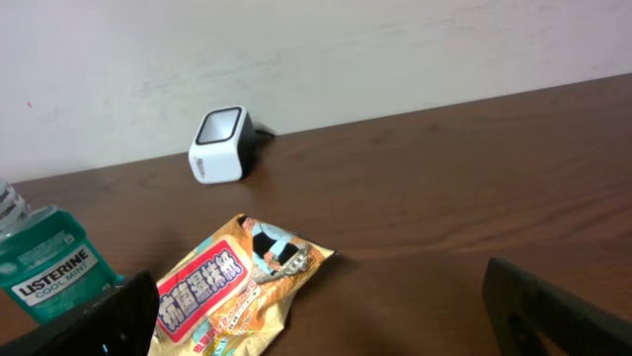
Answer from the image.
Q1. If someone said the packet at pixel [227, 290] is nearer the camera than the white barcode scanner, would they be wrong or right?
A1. Right

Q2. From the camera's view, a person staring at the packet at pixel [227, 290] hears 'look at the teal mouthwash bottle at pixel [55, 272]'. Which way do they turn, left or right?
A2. Left

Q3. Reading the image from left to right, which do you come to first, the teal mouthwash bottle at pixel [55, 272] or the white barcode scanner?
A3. The teal mouthwash bottle

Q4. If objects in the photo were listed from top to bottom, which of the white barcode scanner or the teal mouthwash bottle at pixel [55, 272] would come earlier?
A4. The white barcode scanner

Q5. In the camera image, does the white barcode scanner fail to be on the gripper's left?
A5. No

